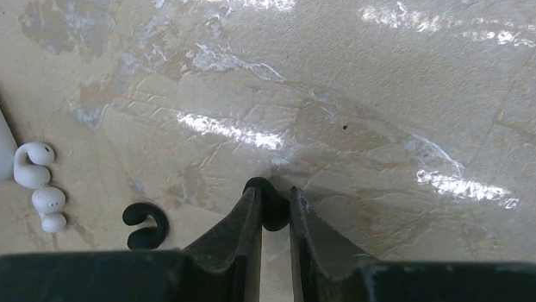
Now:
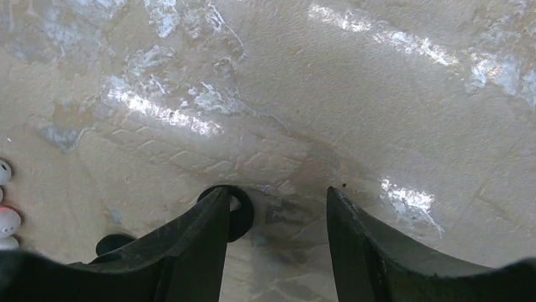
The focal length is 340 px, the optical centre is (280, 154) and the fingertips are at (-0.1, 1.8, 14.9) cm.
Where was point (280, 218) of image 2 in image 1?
[285, 171]
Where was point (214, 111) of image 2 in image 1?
[210, 70]
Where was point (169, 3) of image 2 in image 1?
out of view
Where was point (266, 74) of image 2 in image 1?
[253, 24]
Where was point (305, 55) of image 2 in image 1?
out of view
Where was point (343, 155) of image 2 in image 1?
[339, 95]
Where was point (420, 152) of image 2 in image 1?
[422, 79]
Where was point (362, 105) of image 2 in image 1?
[351, 39]
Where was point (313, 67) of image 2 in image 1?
[296, 8]
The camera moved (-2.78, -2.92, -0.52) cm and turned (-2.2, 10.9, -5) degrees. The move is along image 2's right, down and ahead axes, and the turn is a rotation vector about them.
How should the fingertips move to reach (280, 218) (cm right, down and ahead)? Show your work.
Match in image 1: (285, 171)
Lens distortion: small
With the camera's turn undone = (285, 171) rotated by (2.2, -10.9, 5) degrees = (219, 156)
Disparity in y = 156 - 218 = -62 px
Pixels from centre = 156 - 154 = 2 px
Depth = (focal length * move down - pixels from centre * move ahead) / disparity = (340 * (-2.92) - 2 * (-0.52)) / (-62) = (-992.8 - (-1.04)) / (-62) = -991.76 / (-62) = 16.0 cm
Right of the camera = (x - centre x) * depth / focal length = (280 - 280) * 16.0 / 340 = 0.0 cm
Down from the camera = (y - centre y) * depth / focal length = (218 - 154) * 16.0 / 340 = 3.0 cm
Offset = (right, down, depth) - fingertips = (0.0, 3.0, 16.0) - (-0.1, 1.8, 14.9) = (0.1, 1.2, 1.1) cm
Between the fingers? maybe
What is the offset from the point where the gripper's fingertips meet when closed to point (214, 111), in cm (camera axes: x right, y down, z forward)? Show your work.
Match in image 1: (210, 70)
Lens distortion: small
With the camera's turn undone = (210, 70) rotated by (2.2, -10.9, 5) degrees = (147, 41)
Disparity in y = 41 - 111 = -70 px
Pixels from centre = 41 - 154 = -113 px
Depth = (focal length * move down - pixels from centre * move ahead) / disparity = (340 * (-2.92) - (-113) * (-0.52)) / (-70) = (-992.8 - 58.76) / (-70) = -1051.56 / (-70) = 15.0 cm
Right of the camera = (x - centre x) * depth / focal length = (214 - 280) * 15.0 / 340 = -2.9 cm
Down from the camera = (y - centre y) * depth / focal length = (111 - 154) * 15.0 / 340 = -1.9 cm
Offset = (right, down, depth) - fingertips = (-2.9, -1.9, 15.0) - (-0.1, 1.8, 14.9) = (-2.8, -3.7, 0.1) cm
Between the fingers? no
